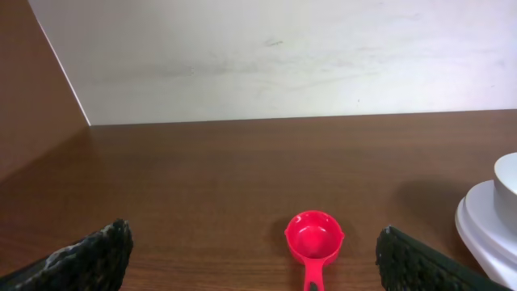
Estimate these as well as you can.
Query: Want the white bowl seen at (505,168) farther from the image centre? Push it from which side, left or right?
Result: Left.
Query: In which direction, right or left, would the white bowl seen at (505,168) travel across the frame if it were brought toward the middle?
Result: Left.
